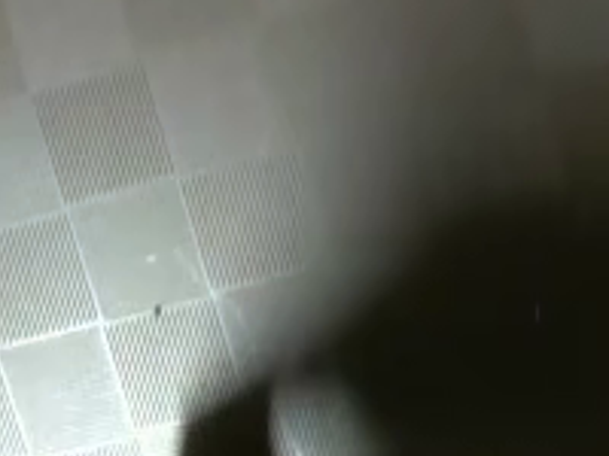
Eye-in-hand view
Checking: how far is the spot at pixel column 561, row 235 from my camera right now? No need to be exact.
9 centimeters

distance from camera to the spot at pixel column 74, row 272? No need to be exact.
11 centimeters

Give me the depth of the spot at pixel column 278, row 396. No need to be exact.
10 centimeters

What's the distance to the spot at pixel column 260, row 80 from the camera position? No need to be exact.
10 centimeters

How far away does the spot at pixel column 278, row 25 sit from the point where this was shot? No need to be exact.
10 centimeters

What is the distance between the camera and the spot at pixel column 272, row 141? No need to be exact.
10 centimeters

Quick one: depth of the spot at pixel column 467, row 83? No need to be exact.
9 centimeters

